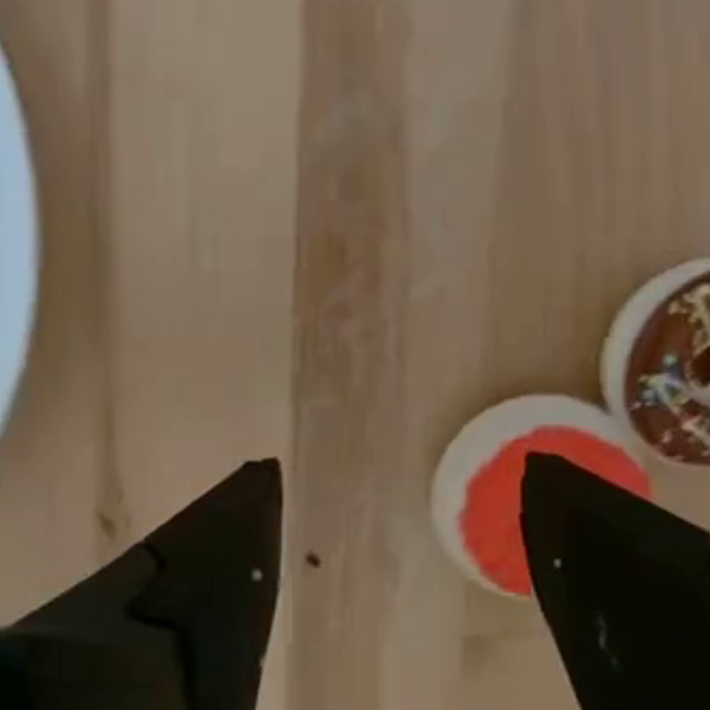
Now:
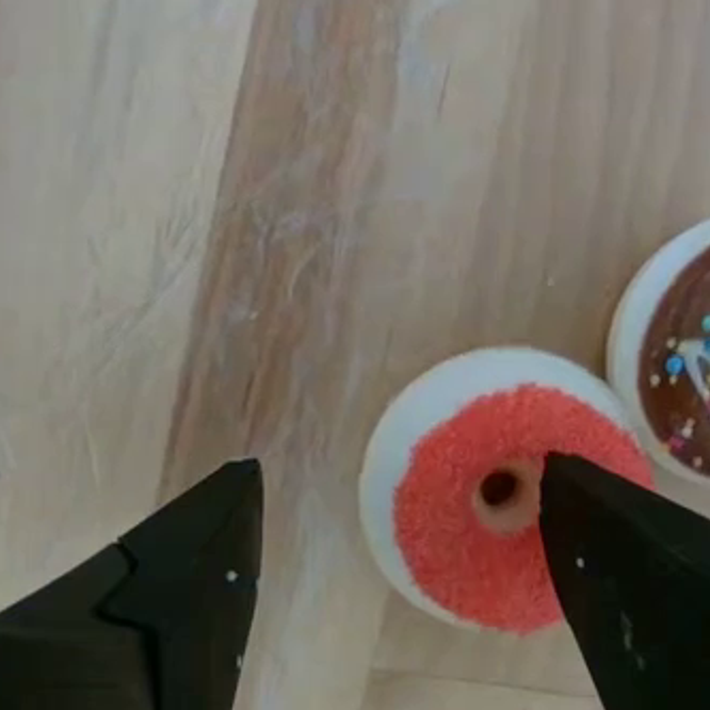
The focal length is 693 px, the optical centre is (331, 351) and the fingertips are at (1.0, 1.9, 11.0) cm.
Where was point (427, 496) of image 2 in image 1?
[483, 513]
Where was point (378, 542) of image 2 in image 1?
[452, 548]
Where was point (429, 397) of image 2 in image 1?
[473, 442]
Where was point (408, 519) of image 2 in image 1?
[471, 530]
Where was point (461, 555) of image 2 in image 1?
[514, 551]
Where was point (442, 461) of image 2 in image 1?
[489, 489]
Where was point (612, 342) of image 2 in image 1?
[603, 371]
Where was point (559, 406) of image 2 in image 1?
[565, 440]
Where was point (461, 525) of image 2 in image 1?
[511, 531]
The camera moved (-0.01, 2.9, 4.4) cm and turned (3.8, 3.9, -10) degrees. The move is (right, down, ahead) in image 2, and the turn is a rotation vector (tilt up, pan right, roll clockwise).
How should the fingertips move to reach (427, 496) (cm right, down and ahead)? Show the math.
In image 1: (483, 513)
Lens distortion: small
Corrected for the turn = (483, 513) rotated by (-3.8, -3.9, 10) degrees = (402, 580)
Disparity in y = 580 - 496 = 84 px
Pixels from centre = 580 - 351 = 229 px
Depth = (focal length × move down - pixels from centre × move ahead) / disparity = (693 × 2.9 - 229 × 4.4) / 84 = (2009.7 - 1007.6) / 84 = 1002.1 / 84 = 11.9 cm
Right of the camera = (x - centre x) × depth / focal length = (427 - 331) × 11.9 / 693 = 1.6 cm
Down from the camera = (y - centre y) × depth / focal length = (496 - 351) × 11.9 / 693 = 2.5 cm
Offset = (right, down, depth) - fingertips = (1.6, 2.5, 11.9) - (1.0, 1.9, 11.0) = (0.6, 0.6, 0.9) cm
Would closing now pinch that exact spot? maybe
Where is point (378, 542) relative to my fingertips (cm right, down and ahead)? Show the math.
In image 1: (452, 548)
Lens distortion: small
Corrected for the turn = (452, 548) rotated by (-3.8, -3.9, 10) degrees = (366, 611)
Disparity in y = 611 - 542 = 69 px
Pixels from centre = 611 - 351 = 260 px
Depth = (focal length × move down - pixels from centre × move ahead) / disparity = (693 × 2.9 - 260 × 4.4) / 69 = (2009.7 - 1144) / 69 = 865.7 / 69 = 12.5 cm
Right of the camera = (x - centre x) × depth / focal length = (378 - 331) × 12.5 / 693 = 0.8 cm
Down from the camera = (y - centre y) × depth / focal length = (542 - 351) × 12.5 / 693 = 3.4 cm
Offset = (right, down, depth) - fingertips = (0.8, 3.4, 12.5) - (1.0, 1.9, 11.0) = (-0.2, 1.5, 1.5) cm
Would closing now pinch that exact spot? no
